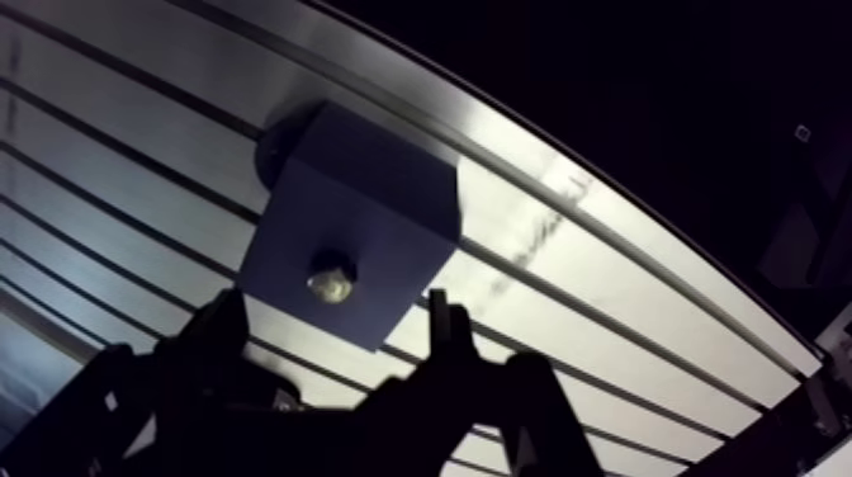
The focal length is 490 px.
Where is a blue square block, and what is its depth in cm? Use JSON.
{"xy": [365, 193], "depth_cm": 18.3}
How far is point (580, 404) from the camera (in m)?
0.36
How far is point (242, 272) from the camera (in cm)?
20.6
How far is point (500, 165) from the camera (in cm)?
25.5
